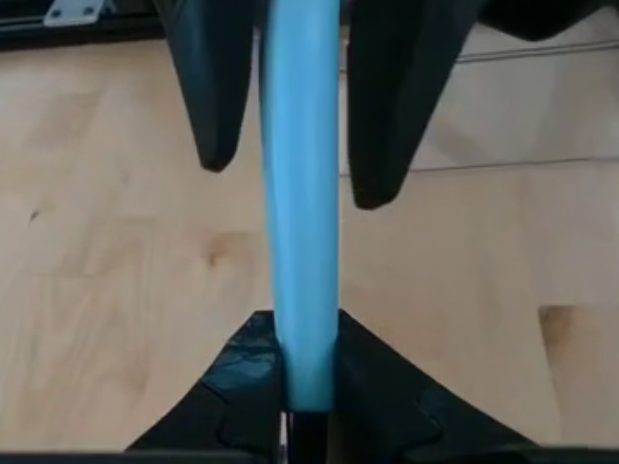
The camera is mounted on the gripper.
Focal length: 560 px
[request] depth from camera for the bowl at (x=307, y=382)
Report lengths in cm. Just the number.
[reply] 8.8
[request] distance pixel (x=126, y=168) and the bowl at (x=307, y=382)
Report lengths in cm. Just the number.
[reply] 31.7
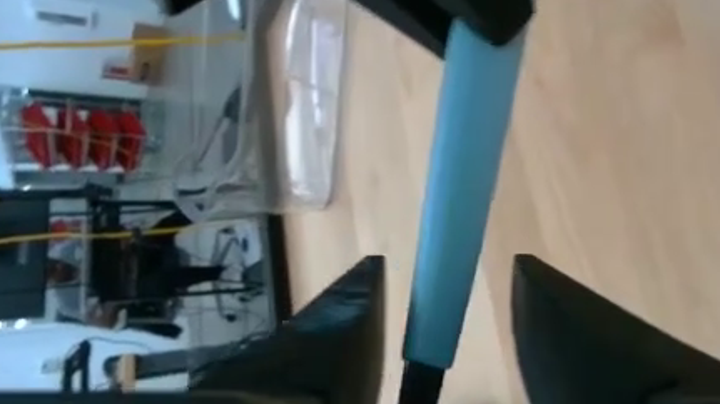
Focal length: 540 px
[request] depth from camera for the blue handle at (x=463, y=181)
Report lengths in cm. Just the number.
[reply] 9.4
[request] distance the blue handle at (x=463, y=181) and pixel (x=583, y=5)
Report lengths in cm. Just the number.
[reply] 17.4
